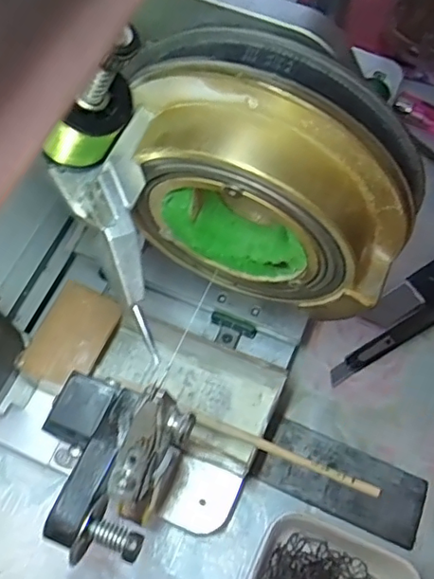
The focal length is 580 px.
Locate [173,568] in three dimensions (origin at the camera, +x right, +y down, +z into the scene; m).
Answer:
(-0.022, 0.147, 0.305)

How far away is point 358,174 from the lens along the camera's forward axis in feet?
0.616

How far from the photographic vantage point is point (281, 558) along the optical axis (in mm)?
299

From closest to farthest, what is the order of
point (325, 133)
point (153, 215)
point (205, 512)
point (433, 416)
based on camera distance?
point (325, 133) → point (153, 215) → point (205, 512) → point (433, 416)

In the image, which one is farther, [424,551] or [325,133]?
[424,551]

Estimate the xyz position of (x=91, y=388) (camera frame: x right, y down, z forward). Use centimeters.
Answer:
(-4.7, 3.7, 21.8)

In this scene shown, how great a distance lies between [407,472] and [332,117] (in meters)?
0.228

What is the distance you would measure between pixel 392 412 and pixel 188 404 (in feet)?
0.398

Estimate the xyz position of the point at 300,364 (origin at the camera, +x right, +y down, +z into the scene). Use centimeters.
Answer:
(5.1, 4.5, 34.4)

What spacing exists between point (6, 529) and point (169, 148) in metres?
0.238

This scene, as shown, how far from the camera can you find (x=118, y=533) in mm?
196

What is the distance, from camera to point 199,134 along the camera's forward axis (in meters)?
0.182

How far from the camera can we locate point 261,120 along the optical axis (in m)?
0.182

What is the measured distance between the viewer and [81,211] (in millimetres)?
218

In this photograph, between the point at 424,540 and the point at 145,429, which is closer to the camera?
the point at 145,429

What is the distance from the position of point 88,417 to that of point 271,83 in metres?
0.132

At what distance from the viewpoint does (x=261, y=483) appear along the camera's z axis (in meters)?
0.321

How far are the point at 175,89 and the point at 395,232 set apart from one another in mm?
91

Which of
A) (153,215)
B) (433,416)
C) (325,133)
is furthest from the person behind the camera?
(433,416)

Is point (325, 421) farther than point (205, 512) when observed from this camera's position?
Yes

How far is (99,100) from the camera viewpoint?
18.9 centimetres

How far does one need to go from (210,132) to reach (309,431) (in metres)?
0.207

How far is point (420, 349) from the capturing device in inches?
13.68
